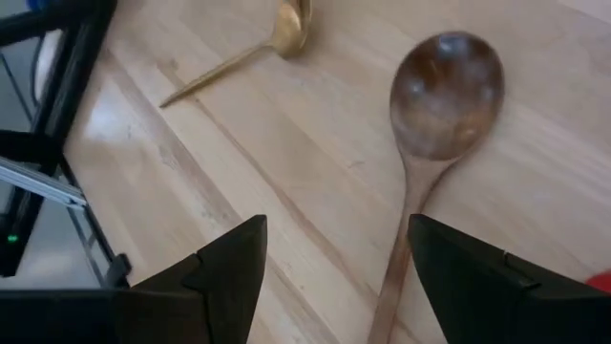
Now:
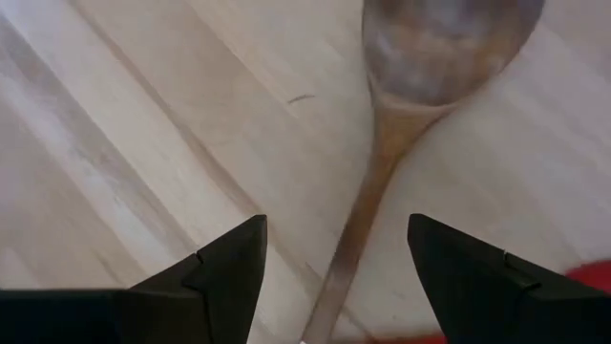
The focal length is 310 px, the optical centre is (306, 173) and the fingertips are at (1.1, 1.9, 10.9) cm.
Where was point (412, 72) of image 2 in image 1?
[426, 140]
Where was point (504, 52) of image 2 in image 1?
[486, 122]
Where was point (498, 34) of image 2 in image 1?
[480, 110]
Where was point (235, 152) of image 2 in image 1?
[313, 204]
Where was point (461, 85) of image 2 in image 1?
[459, 145]
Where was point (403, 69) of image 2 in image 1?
[419, 138]
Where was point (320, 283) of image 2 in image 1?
[377, 300]
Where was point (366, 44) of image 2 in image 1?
[393, 125]
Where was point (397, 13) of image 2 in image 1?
[410, 105]
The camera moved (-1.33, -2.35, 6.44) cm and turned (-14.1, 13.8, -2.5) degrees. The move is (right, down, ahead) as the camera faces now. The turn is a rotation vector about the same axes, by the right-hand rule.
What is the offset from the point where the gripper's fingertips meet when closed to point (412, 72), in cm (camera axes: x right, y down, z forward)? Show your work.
Match in image 1: (426, 140)
Lens distortion: small
Corrected for the turn = (426, 140) rotated by (14.1, -13.8, 2.5) degrees = (353, 67)
Parallax in x = 353 - 412 = -59 px
Pixels from centre = 353 - 306 = 47 px
Depth = (focal length * move right - pixels from centre * move ahead) / parallax = (310 * (-1.33) - 47 * 6.44) / (-59) = (-412.3 - 302.68) / (-59) = -714.98 / (-59) = 12.1 cm
Right of the camera = (x - centre x) * depth / focal length = (412 - 306) * 12.1 / 310 = 4.1 cm
Down from the camera = (y - centre y) * depth / focal length = (72 - 173) * 12.1 / 310 = -3.9 cm
From the fingertips = (right, down, depth) - fingertips = (4.1, -3.9, 12.1) - (1.1, 1.9, 10.9) = (3.0, -5.8, 1.2) cm
Between the fingers? no
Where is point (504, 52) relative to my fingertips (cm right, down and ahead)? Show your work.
Match in image 1: (486, 122)
Lens distortion: small
Corrected for the turn = (486, 122) rotated by (14.1, -13.8, 2.5) degrees = (408, 55)
Parallax in x = 408 - 504 = -96 px
Pixels from centre = 408 - 306 = 102 px
Depth = (focal length * move right - pixels from centre * move ahead) / parallax = (310 * (-1.33) - 102 * 6.44) / (-96) = (-412.3 - 656.88) / (-96) = -1069.18 / (-96) = 11.1 cm
Right of the camera = (x - centre x) * depth / focal length = (504 - 306) * 11.1 / 310 = 7.1 cm
Down from the camera = (y - centre y) * depth / focal length = (52 - 173) * 11.1 / 310 = -4.3 cm
From the fingertips = (right, down, depth) - fingertips = (7.1, -4.3, 11.1) - (1.1, 1.9, 10.9) = (6.0, -6.2, 0.2) cm
Between the fingers? no
